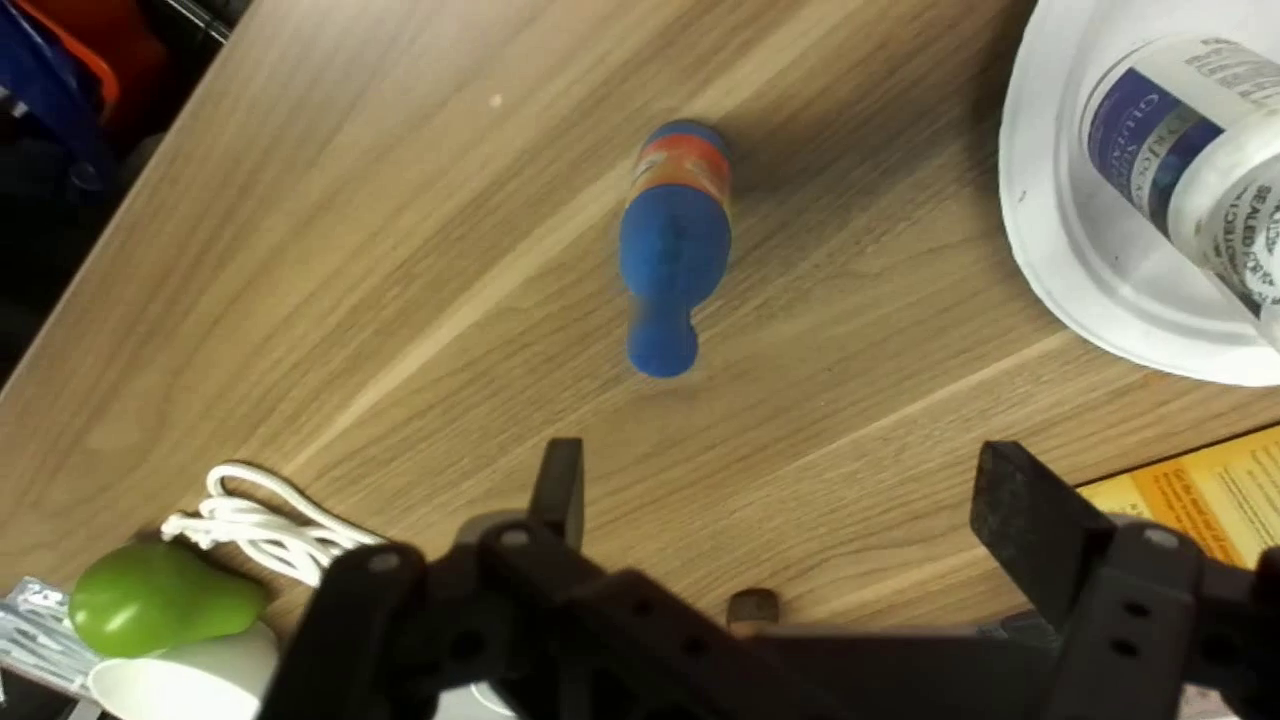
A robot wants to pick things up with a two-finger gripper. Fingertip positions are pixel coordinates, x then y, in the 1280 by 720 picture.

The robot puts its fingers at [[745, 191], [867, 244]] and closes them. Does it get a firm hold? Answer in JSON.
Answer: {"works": false, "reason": "misses"}

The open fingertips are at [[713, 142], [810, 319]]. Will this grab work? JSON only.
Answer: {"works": false, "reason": "misses"}

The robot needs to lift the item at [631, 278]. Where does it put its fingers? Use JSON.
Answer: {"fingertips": [[573, 230], [771, 315]]}

